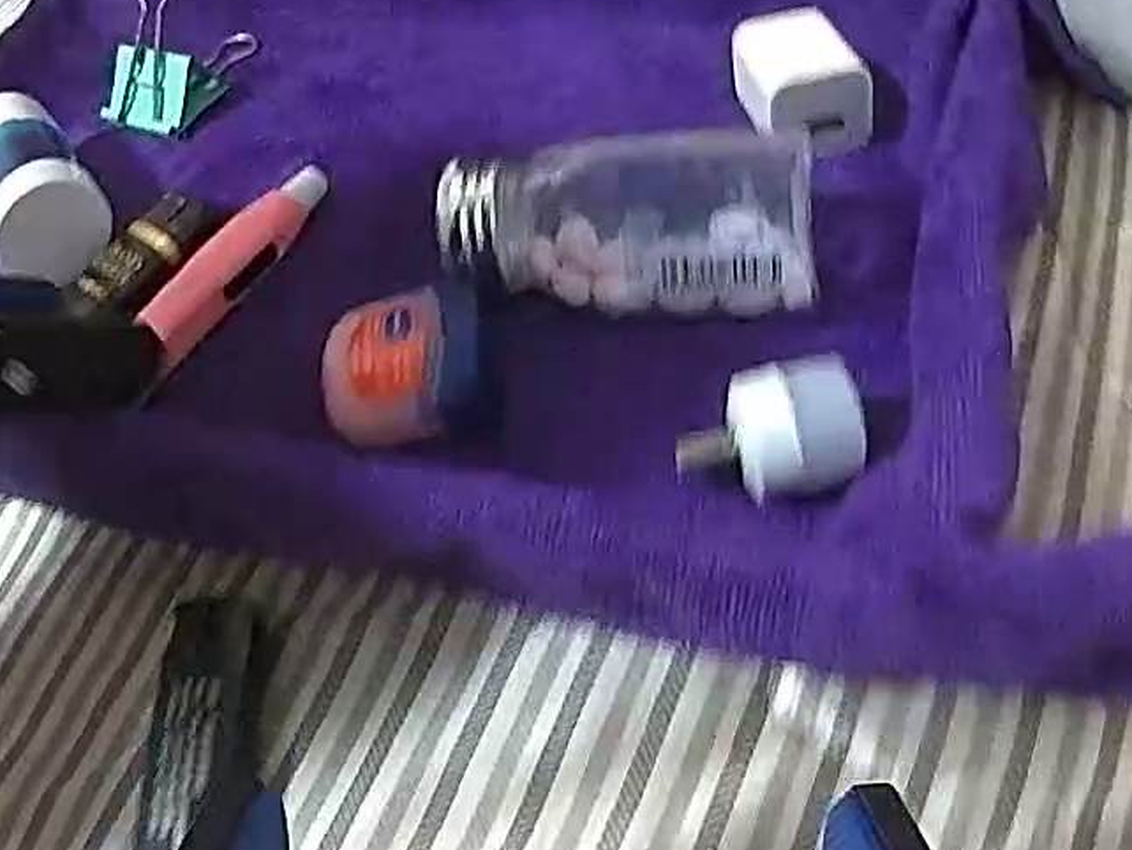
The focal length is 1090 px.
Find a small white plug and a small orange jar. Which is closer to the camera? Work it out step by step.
Small white plug: pixel (792, 425), depth ~ 19.0 cm
Small orange jar: pixel (395, 367), depth ~ 21.7 cm
Depths: 19.0 < 21.7
Closer: small white plug
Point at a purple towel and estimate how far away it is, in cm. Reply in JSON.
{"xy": [572, 29], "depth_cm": 30.1}
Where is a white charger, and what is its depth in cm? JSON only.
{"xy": [801, 76], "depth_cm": 23.7}
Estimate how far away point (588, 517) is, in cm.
17.2
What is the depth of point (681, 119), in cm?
27.1
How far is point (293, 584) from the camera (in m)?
0.222
